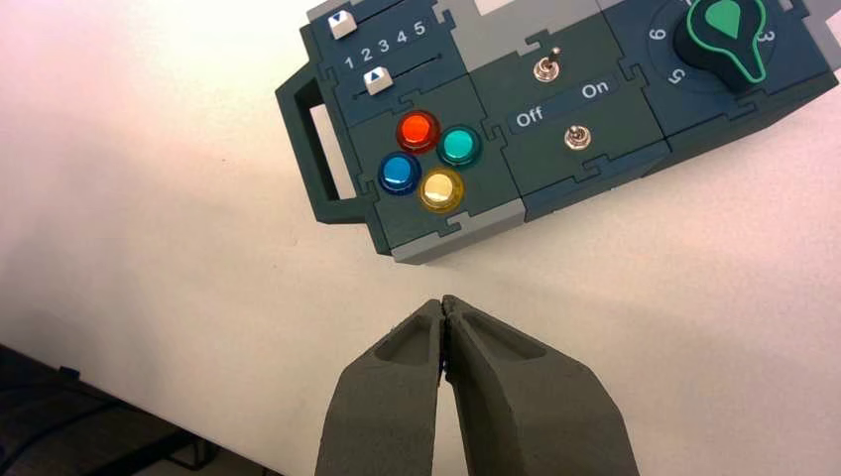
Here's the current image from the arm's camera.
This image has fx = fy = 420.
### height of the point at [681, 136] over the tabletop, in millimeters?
85 mm

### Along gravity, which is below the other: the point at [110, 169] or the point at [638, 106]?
the point at [110, 169]

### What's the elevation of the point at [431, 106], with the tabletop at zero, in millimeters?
86 mm

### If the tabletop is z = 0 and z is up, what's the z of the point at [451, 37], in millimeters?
85 mm

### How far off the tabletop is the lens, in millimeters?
379 mm

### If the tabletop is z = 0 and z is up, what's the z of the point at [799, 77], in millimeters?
89 mm

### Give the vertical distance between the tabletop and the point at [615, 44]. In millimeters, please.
85 mm

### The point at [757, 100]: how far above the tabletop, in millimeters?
86 mm

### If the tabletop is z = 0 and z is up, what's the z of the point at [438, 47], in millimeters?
85 mm

